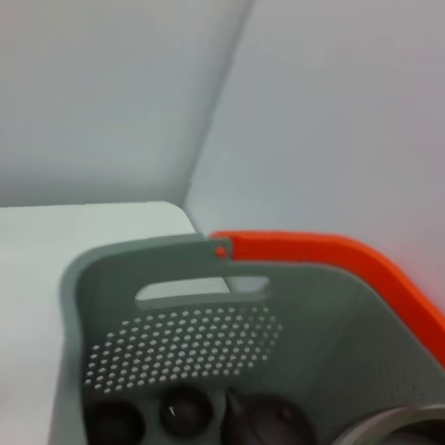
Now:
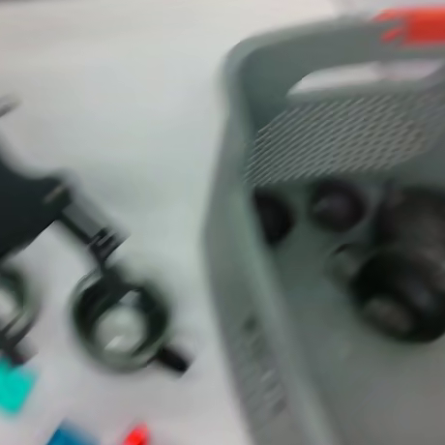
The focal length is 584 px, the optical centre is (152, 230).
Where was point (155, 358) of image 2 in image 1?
out of view
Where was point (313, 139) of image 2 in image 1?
[159, 346]
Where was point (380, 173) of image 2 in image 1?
[226, 380]
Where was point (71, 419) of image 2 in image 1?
out of view
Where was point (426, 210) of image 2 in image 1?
[266, 418]
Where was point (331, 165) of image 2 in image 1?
[179, 372]
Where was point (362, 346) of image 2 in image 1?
out of view
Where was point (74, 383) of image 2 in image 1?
out of view
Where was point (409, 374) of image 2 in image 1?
out of view
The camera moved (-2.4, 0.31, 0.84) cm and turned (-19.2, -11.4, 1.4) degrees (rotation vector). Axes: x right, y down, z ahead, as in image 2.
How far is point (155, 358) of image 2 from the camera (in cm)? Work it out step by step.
In image 1: out of view, so can't triangulate
Depth by eye ≈ 41.7 cm
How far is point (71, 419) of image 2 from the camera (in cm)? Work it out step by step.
In image 1: out of view, so can't triangulate
Depth by eye ≈ 42.1 cm
